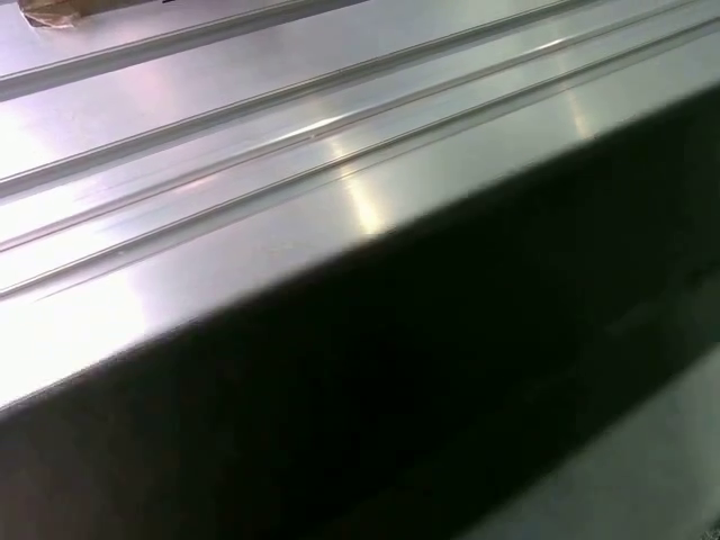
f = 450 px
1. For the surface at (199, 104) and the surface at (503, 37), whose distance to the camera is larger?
the surface at (503, 37)
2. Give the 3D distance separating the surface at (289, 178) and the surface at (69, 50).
about 10.0cm
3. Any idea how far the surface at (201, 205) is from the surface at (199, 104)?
about 4.3cm
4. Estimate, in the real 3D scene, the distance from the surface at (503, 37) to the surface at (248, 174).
about 14.9cm
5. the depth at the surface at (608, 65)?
about 23.5cm
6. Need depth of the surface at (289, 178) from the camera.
about 18.9cm
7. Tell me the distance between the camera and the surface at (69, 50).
about 17.5cm
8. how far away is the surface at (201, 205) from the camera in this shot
about 18.1cm
